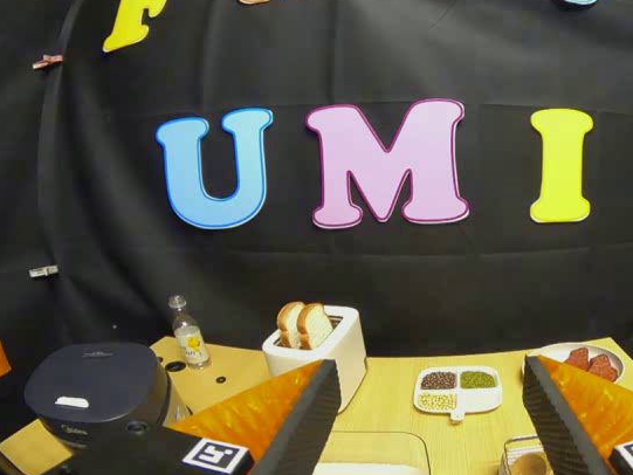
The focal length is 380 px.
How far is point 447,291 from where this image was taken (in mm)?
834

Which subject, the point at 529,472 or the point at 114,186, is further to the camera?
the point at 114,186

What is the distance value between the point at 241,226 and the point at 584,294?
0.882 meters

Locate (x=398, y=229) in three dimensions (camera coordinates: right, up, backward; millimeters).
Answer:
(183, 19, -829)

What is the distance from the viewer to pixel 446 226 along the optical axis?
80.7 centimetres

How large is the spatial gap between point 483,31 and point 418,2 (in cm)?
18.3

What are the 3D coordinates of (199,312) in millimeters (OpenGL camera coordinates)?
(-327, -231, -972)

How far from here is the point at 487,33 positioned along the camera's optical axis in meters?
0.703

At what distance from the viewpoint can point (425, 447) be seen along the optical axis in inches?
17.95

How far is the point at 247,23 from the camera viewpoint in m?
0.805

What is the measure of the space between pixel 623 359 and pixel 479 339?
36.7 cm

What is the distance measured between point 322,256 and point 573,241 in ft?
2.011

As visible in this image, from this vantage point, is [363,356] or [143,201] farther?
[143,201]

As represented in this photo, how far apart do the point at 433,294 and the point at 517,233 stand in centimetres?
25.8

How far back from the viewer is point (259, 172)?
865 mm

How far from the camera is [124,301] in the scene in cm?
101.6

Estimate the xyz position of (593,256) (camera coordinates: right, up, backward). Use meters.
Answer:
(0.676, -0.074, -0.748)

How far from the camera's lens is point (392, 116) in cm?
78.5

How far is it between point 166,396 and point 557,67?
1.084 m

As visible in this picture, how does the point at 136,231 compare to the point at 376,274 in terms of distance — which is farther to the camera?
the point at 136,231

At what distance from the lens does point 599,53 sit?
0.647m
